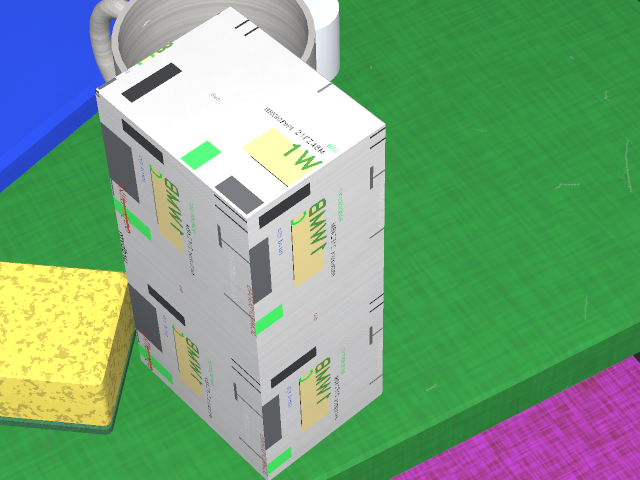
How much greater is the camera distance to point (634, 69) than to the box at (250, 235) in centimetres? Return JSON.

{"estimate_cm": 28.2}

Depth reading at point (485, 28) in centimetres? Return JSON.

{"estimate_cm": 91.9}

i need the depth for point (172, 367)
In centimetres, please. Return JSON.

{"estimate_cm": 75.4}

